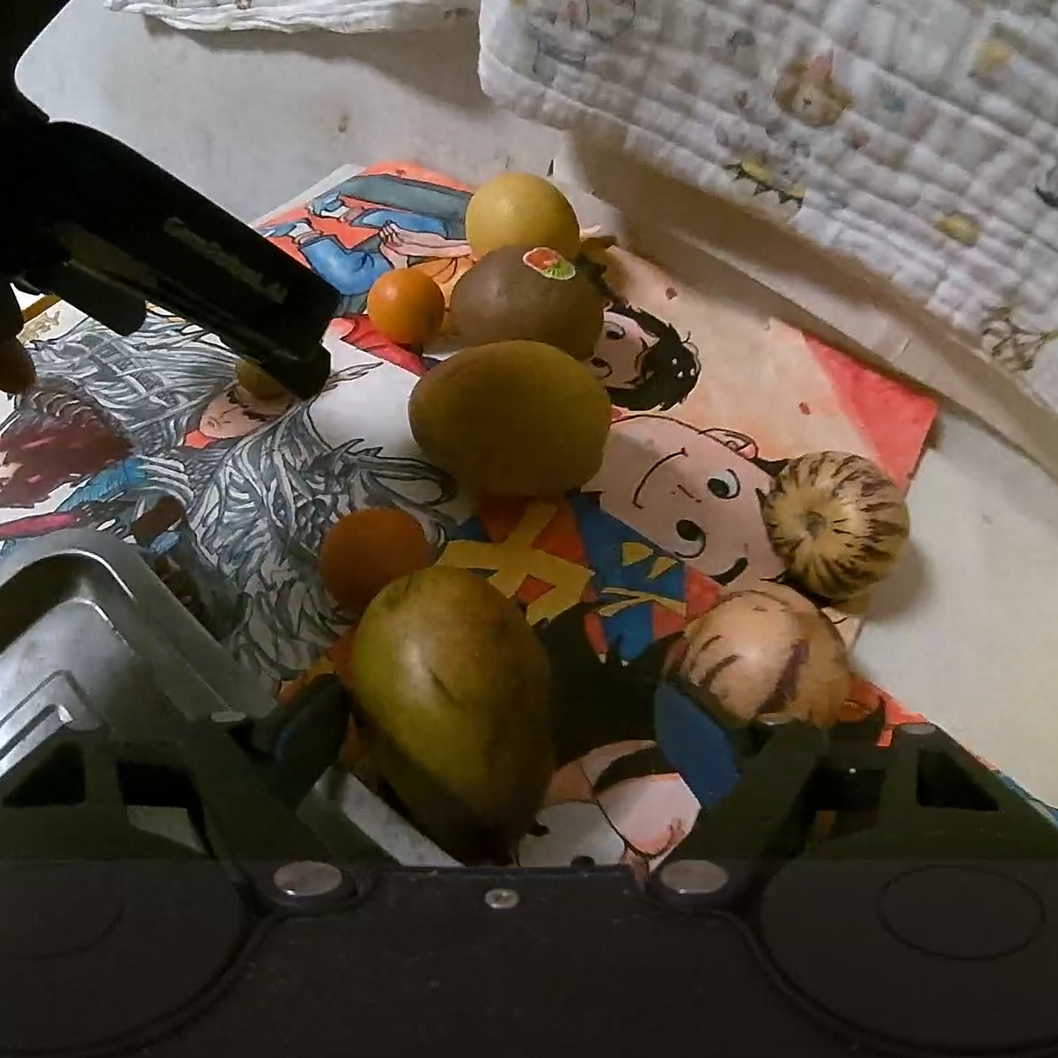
Query: Is the green-yellow mango more than 0.067 m in width? Answer yes or no.
Result: no
Query: To reach the green-yellow mango, which way would the steel tray at 11,655 need to slide across the image, right or left?
Result: right
